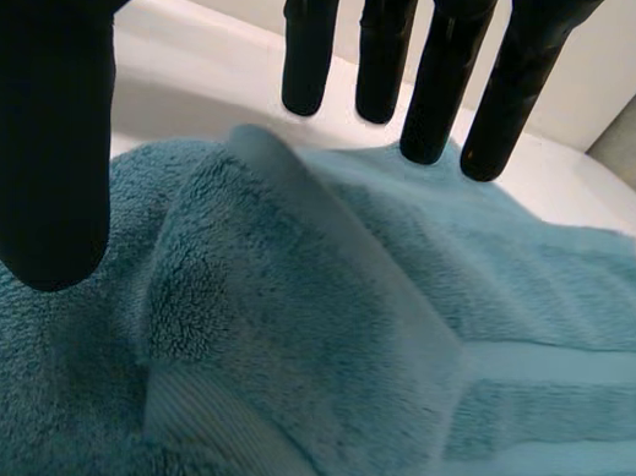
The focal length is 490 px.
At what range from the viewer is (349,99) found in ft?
1.592

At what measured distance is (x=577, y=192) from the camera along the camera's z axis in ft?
1.938

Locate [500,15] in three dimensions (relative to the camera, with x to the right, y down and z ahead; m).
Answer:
(0.233, -0.285, 0.620)

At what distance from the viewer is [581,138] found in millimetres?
777

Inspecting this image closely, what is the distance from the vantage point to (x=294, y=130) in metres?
0.365

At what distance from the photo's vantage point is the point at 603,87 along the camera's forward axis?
72.4 centimetres

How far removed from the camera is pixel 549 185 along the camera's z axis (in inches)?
22.13

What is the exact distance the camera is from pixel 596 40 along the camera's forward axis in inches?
26.40

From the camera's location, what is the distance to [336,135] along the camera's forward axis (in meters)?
0.390

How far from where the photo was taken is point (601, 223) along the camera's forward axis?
20.93 inches
